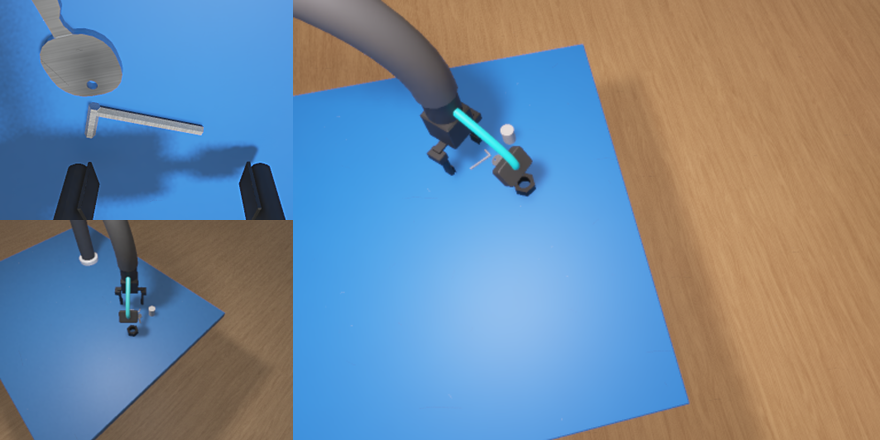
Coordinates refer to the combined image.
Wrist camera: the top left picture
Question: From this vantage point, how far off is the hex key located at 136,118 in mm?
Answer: 112mm

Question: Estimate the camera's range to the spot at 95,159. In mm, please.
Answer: 142mm

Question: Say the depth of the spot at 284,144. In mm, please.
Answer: 129mm

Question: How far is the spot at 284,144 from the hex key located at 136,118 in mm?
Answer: 77mm

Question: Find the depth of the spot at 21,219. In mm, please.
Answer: 204mm

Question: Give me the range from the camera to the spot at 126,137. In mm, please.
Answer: 128mm

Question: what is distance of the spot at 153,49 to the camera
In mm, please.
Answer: 92mm

